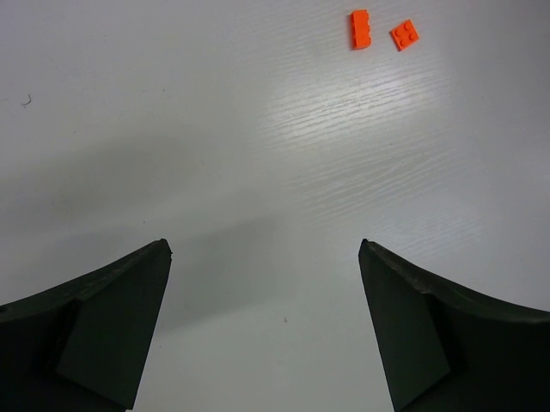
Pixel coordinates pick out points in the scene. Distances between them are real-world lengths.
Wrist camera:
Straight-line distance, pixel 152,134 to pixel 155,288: 0.136 m.
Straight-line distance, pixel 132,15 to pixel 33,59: 0.069 m.
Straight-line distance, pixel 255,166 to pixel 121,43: 0.120 m.
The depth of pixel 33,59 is 0.214 m.
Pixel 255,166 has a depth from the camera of 0.246 m.
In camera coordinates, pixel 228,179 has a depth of 0.245 m.
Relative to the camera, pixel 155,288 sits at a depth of 0.132 m.
